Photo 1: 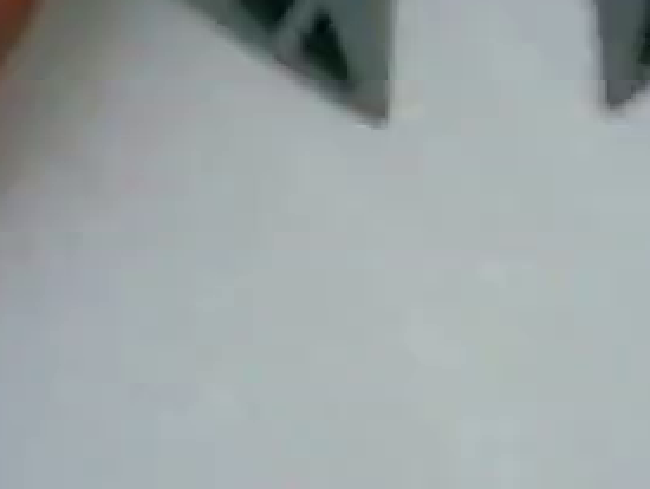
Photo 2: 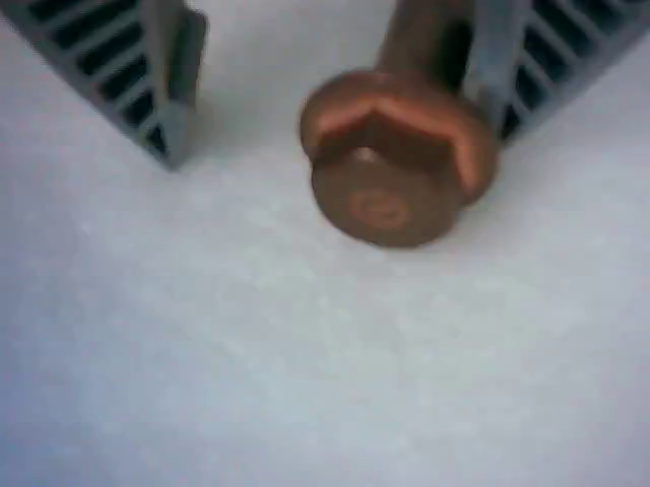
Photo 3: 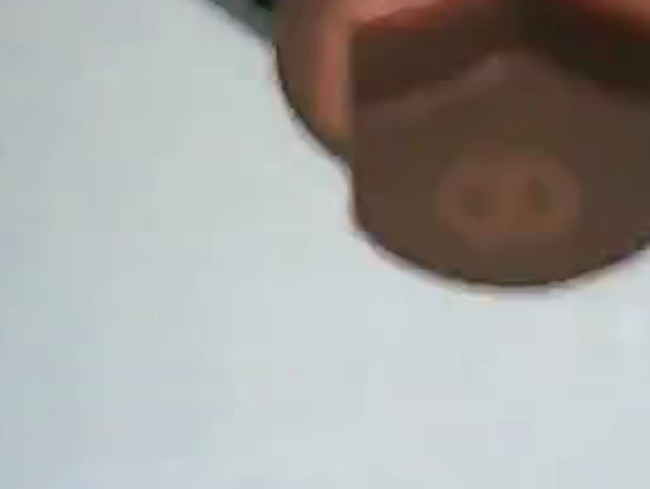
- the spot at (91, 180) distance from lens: 28.3 centimetres.
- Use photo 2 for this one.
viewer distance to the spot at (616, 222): 13.3 centimetres.
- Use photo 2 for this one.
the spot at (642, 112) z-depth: 11.7 centimetres.
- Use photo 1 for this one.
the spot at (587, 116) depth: 17.2 centimetres.
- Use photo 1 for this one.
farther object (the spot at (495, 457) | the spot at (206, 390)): The spot at (495, 457).
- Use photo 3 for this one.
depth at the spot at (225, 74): 29.2 centimetres.
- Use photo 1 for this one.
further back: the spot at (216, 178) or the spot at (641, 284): The spot at (641, 284).
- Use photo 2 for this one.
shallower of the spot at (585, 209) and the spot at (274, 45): The spot at (274, 45).
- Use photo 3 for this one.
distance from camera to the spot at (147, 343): 27.7 centimetres.
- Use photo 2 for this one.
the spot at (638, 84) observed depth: 11.3 centimetres.
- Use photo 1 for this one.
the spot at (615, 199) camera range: 18.5 centimetres.
